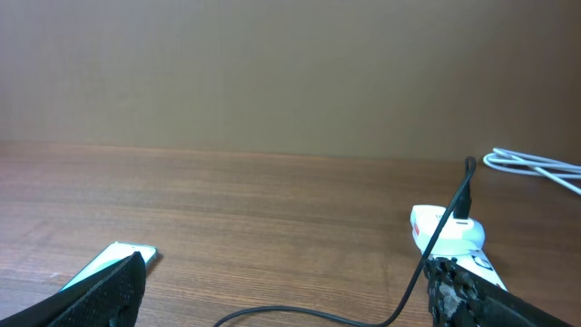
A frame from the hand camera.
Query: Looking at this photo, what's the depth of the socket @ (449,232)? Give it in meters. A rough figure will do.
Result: About 0.32 m
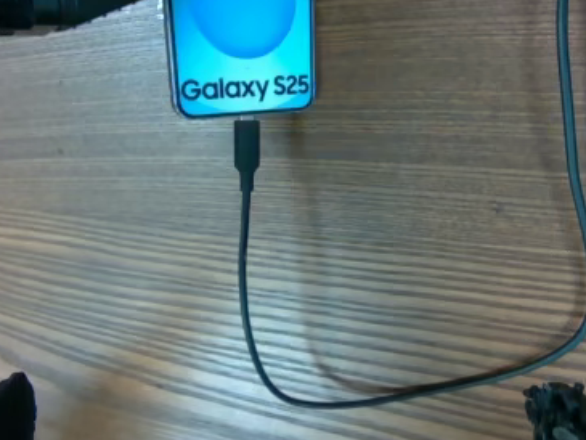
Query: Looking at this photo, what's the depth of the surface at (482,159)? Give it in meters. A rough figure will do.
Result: About 0.24 m
